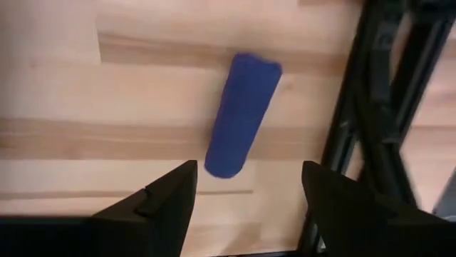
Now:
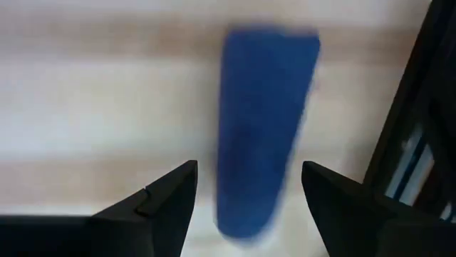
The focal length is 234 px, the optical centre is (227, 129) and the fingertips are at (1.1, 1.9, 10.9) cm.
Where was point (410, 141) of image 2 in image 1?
[345, 123]
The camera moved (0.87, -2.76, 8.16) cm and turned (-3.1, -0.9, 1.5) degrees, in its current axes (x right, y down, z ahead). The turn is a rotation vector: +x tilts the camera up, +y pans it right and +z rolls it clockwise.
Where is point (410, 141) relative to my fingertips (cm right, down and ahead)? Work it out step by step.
Same point in image 1: (345, 123)
Lens distortion: small
Corrected for the turn = (345, 123) rotated by (3.1, 0.9, -1.5) degrees = (350, 107)
Disparity in x = 350 − 410 = -60 px
Pixels from centre = 350 − 227 = 123 px
Depth = (focal length × move right − pixels from centre × move ahead) / disparity = (234 × 0.87 − 123 × 8.16) / (-60) = (203.58 − 1003.68) / (-60) = -800.1 / (-60) = 13.3 cm
Right of the camera = (x − centre x) × depth / focal length = (410 − 227) × 13.3 / 234 = 10.4 cm
Down from the camera = (y − centre y) × depth / focal length = (141 − 129) × 13.3 / 234 = 0.7 cm
Offset = (right, down, depth) − fingertips = (10.4, 0.7, 13.3) − (1.1, 1.9, 10.9) = (9.3, -1.2, 2.4) cm
Would the fingertips close on that exact spot? no
